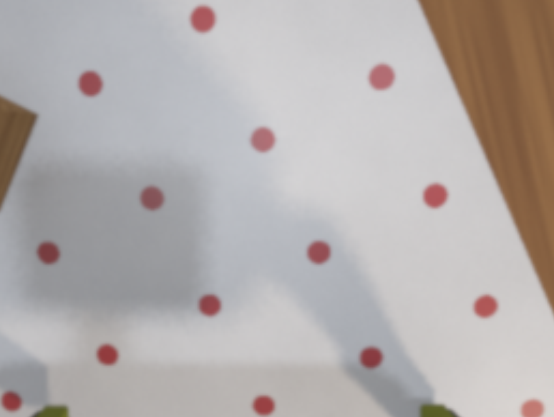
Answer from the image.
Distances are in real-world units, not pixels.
What's the spatial distance between the spot at pixel (95, 164) and the spot at pixel (140, 274)? A rough figure will do.
Answer: 32 millimetres
What's the distance to the spot at pixel (95, 164) from the camera position? A rough figure will do.
Answer: 146 millimetres
The spot at pixel (114, 91) is how far from the camera? A rough figure will do.
Answer: 144 millimetres
Length of the straight line joining the spot at pixel (99, 162) and the spot at pixel (140, 291)? A rough figure will do.
Answer: 37 millimetres
Quick one: depth of the spot at pixel (140, 274)? A rough figure will do.
Answer: 149 millimetres
Could you estimate how far the spot at pixel (140, 291) is from the camera? A rough figure will do.
Answer: 150 millimetres
